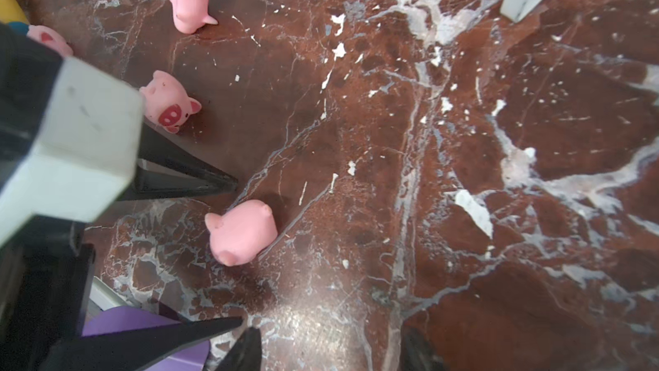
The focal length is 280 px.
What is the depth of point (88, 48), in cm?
28.4
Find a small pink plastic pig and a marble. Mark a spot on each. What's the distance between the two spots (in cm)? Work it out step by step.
Small pink plastic pig: at (242, 231), depth: about 16.4 cm
Marble: at (491, 170), depth: about 15.8 cm
Difference in the image plane: about 14.6 cm
Depth difference = 16.4 - 15.8 = 0.6 cm
Straight-line distance = sqrt(difference in the image plane^2 + depth difference^2) = sqrt(14.6^2 + 0.6^2) = 14.6 cm
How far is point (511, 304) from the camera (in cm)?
14.3
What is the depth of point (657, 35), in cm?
14.8
